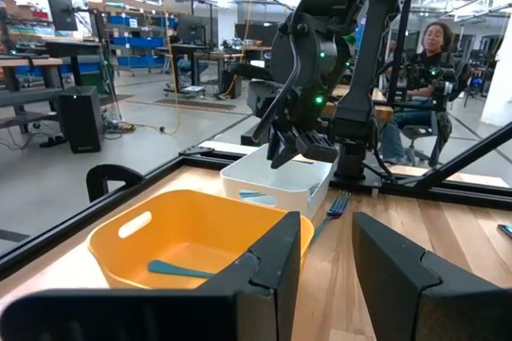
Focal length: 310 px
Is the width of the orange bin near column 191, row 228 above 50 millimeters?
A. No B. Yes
B
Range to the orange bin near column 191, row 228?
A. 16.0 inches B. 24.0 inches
A
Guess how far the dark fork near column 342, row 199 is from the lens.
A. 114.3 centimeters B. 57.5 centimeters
B
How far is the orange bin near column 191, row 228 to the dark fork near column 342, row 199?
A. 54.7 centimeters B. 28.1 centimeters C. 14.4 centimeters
B
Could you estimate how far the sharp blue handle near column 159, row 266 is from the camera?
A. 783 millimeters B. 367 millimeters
B
